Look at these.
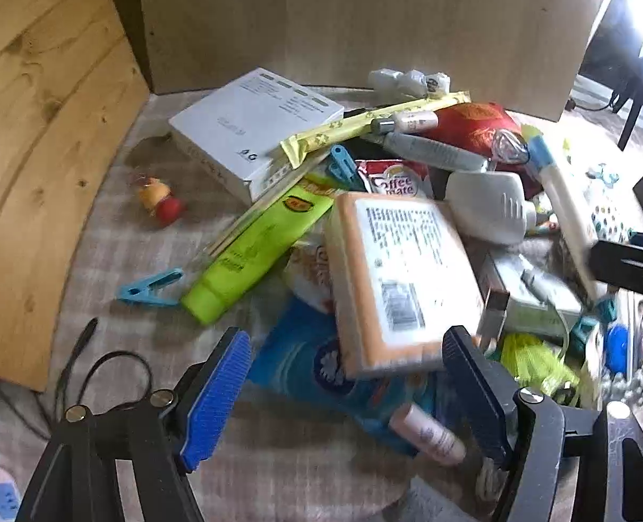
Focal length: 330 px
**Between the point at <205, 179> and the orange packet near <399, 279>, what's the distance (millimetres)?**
approximately 182 millimetres

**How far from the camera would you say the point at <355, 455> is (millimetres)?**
approximately 170 millimetres

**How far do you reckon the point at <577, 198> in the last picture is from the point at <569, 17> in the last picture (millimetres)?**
approximately 281 millimetres

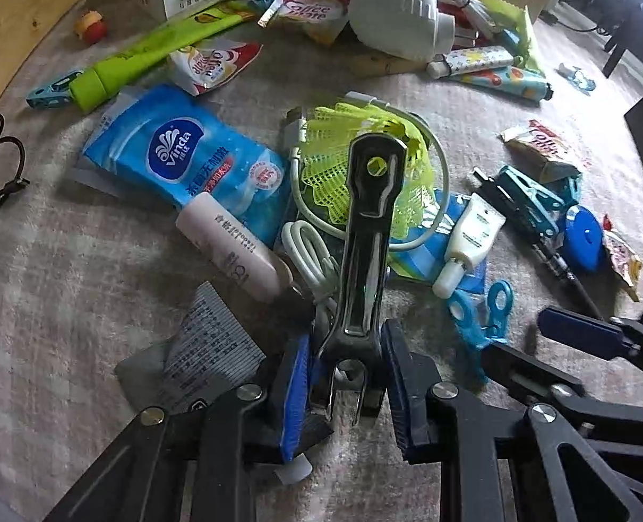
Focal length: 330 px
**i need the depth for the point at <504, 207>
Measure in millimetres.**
approximately 168 millimetres

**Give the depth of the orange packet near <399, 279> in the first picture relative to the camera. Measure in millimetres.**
approximately 174 millimetres

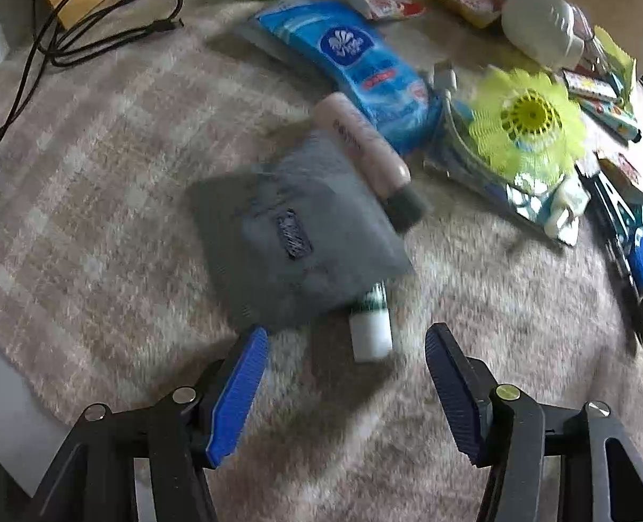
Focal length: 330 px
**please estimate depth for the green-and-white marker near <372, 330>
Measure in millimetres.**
approximately 118 millimetres

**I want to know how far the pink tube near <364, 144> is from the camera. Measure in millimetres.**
approximately 129 millimetres

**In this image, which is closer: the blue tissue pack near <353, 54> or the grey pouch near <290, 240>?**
the grey pouch

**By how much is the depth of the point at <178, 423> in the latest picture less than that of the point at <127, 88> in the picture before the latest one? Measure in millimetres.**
90 millimetres

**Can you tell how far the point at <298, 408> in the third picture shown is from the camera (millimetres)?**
approximately 118 millimetres

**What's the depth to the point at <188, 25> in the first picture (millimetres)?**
approximately 256 millimetres

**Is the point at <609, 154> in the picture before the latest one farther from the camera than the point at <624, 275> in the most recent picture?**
yes

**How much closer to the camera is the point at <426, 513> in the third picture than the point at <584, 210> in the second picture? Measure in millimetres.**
60 millimetres

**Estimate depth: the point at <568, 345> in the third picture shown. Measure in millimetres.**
approximately 137 millimetres

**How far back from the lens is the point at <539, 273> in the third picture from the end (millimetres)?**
approximately 197 millimetres

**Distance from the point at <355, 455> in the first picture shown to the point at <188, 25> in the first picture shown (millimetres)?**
approximately 405 millimetres

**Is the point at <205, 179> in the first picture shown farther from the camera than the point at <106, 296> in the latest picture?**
yes

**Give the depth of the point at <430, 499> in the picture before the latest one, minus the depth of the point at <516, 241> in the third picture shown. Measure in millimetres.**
-25 millimetres

